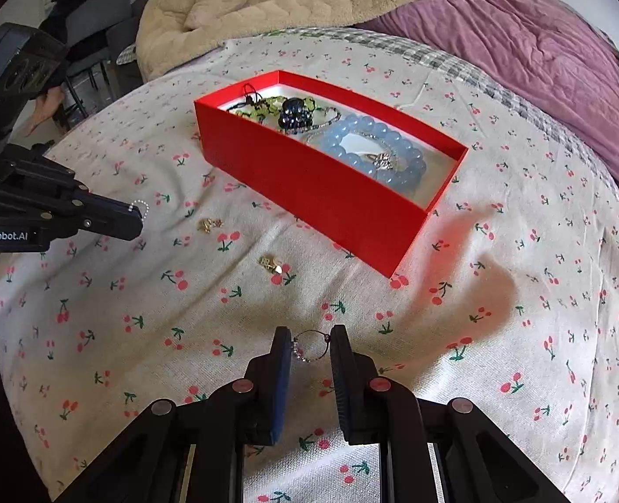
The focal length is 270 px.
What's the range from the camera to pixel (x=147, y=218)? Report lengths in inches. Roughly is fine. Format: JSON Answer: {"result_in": 7}
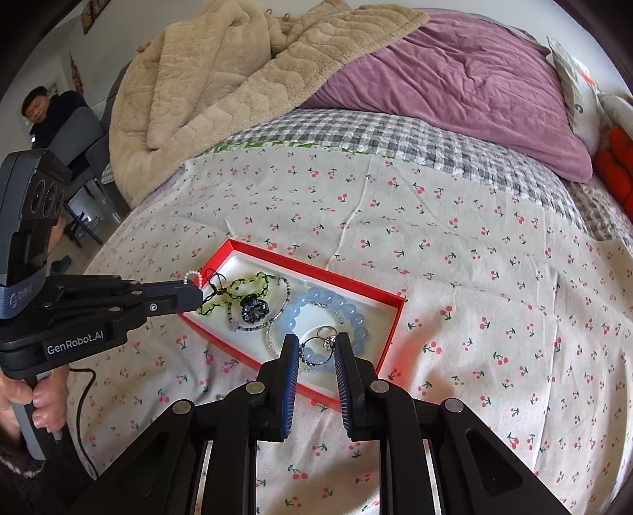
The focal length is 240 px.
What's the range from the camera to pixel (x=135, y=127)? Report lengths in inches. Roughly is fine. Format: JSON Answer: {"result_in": 20}
